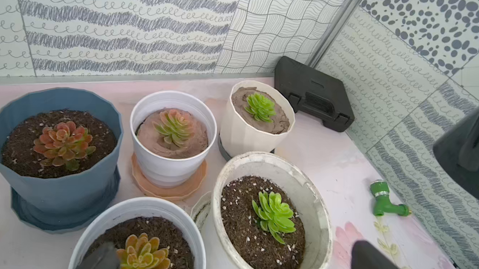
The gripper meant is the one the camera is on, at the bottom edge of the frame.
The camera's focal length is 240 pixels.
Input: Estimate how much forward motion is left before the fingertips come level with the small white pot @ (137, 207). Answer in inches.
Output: About 5.9 in
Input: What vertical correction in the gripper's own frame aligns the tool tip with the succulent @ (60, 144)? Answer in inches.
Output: Down 2.9 in
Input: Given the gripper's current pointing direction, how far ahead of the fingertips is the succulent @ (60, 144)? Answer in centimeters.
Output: About 19.0 cm
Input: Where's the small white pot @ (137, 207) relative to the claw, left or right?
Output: Left
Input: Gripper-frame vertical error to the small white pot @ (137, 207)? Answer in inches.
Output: Down 5.1 in
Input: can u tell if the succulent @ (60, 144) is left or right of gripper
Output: Left
